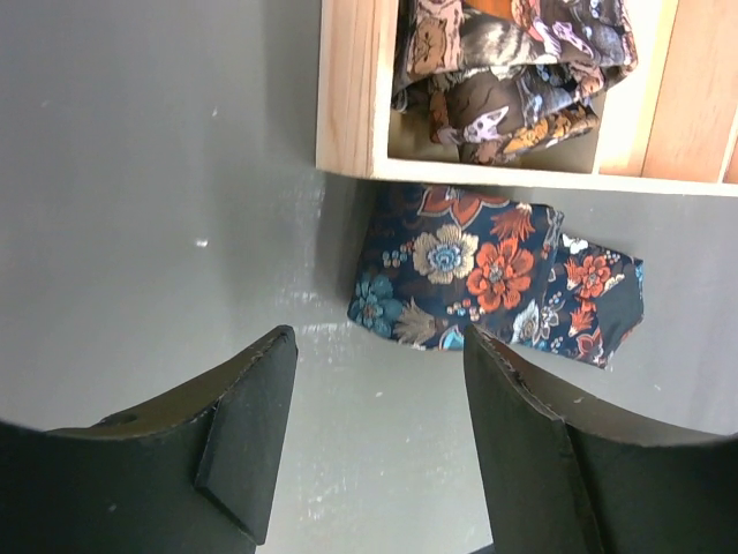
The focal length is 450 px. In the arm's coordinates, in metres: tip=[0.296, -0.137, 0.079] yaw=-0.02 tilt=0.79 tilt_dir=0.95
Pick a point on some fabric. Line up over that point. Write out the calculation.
Fabric: at (473, 57)
Spot straight below the gripper: (309, 291)
Gap right in the image ≈ 0.019 m
Gap up in the image ≈ 0.082 m
Image right, in the arm's axes = (cos(yaw), sin(yaw)) = (cos(-0.02), sin(-0.02)) = (1.000, -0.020)
Image up, in the arm's axes = (-sin(yaw), cos(yaw)) = (0.020, 1.000)
Move = gap right × image right + gap up × image up = 0.019 × (1.000, -0.020) + 0.082 × (0.020, 1.000) = (0.021, 0.082) m
New position = tip + move = (0.296, -0.137) + (0.021, 0.082) = (0.317, -0.055) m
Length of the move = √(0.021² + 0.082²) = 0.085 m
Lined up before moving (within 0.02 m)? 0.085 ≥ 0.02, so no
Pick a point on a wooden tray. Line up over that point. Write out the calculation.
Wooden tray: at (664, 139)
Spot straight below the gripper: (309, 291)
Gap right in the image ≈ 0.228 m
Gap up in the image ≈ 0.070 m
Image right, in the arm's axes = (cos(yaw), sin(yaw)) = (cos(-0.02), sin(-0.02)) = (1.000, -0.020)
Image up, in the arm's axes = (-sin(yaw), cos(yaw)) = (0.020, 1.000)
Move = gap right × image right + gap up × image up = 0.228 × (1.000, -0.020) + 0.070 × (0.020, 1.000) = (0.229, 0.065) m
New position = tip + move = (0.296, -0.137) + (0.229, 0.065) = (0.525, -0.072) m
Length of the move = √(0.229² + 0.065²) = 0.238 m
Lined up before moving (within 0.02 m)? 0.238 ≥ 0.02, so no
